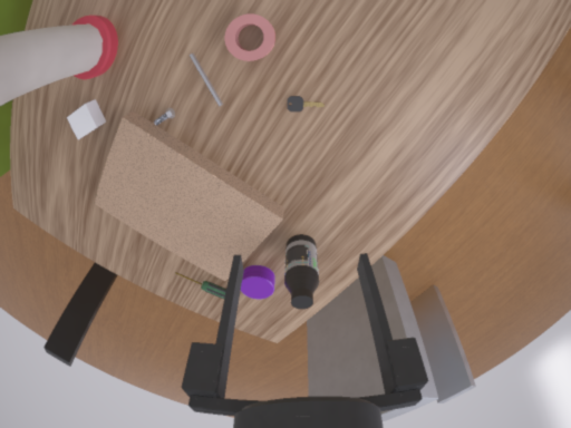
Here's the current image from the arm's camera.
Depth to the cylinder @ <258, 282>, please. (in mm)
458 mm
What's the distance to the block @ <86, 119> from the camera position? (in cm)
30.5 cm
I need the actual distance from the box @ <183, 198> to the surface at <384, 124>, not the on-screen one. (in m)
0.285 m
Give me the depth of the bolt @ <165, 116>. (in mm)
323 mm
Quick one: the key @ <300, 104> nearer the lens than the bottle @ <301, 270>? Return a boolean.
true
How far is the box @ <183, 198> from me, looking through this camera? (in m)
0.367 m
